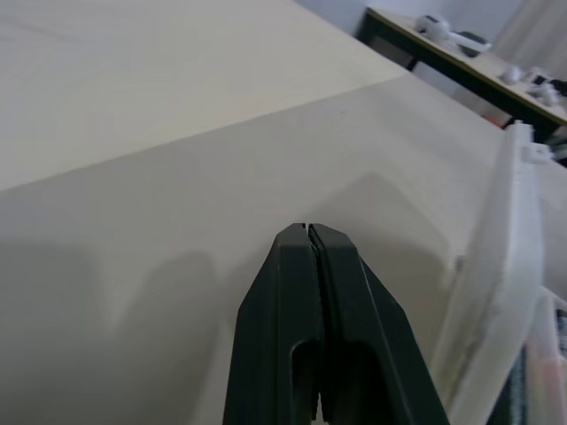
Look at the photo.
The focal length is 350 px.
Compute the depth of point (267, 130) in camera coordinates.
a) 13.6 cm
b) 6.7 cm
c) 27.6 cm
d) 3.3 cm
c
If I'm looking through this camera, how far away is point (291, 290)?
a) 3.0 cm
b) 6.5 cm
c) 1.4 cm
b
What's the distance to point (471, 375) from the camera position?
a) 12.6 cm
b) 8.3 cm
b
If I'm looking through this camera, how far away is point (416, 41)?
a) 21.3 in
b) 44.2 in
b
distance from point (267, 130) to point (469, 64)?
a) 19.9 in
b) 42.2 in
b
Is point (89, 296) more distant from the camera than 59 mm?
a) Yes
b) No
a
